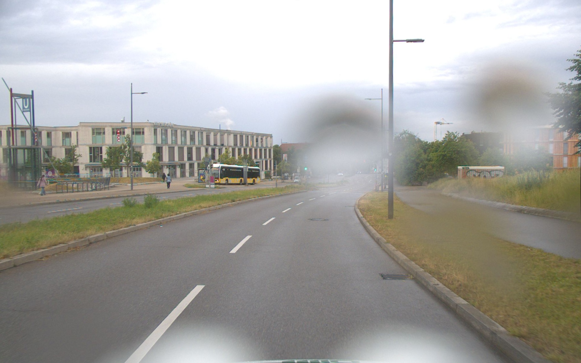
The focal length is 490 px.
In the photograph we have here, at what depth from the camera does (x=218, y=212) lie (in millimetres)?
21448

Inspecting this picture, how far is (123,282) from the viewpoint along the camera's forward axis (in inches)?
279

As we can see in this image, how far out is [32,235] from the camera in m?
11.1

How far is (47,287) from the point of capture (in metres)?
6.74

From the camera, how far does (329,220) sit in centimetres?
1863

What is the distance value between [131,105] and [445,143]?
41.9 meters

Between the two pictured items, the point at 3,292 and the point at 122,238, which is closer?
the point at 3,292

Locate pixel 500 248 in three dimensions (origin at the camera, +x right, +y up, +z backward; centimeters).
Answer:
(410, -134, -977)

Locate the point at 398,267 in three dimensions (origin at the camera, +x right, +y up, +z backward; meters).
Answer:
(1.85, -1.51, -8.70)

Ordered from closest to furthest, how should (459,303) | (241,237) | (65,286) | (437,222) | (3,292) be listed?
(459,303) → (3,292) → (65,286) → (241,237) → (437,222)

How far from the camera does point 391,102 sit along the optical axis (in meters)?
17.0

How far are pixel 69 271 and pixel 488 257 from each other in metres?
7.26

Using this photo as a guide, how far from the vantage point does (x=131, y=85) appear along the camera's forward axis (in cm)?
4909

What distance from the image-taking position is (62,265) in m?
8.40

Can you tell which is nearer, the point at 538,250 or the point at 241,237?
the point at 538,250

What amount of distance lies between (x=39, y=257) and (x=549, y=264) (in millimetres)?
8708

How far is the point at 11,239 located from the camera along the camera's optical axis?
9.79 meters

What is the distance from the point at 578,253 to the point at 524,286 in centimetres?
315

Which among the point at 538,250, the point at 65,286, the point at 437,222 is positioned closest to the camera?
the point at 65,286

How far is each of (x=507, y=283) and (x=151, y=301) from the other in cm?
472

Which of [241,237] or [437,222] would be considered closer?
[241,237]

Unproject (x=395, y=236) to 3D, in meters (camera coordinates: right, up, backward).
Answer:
(2.60, -1.41, -12.61)

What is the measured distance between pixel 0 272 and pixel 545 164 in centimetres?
1924
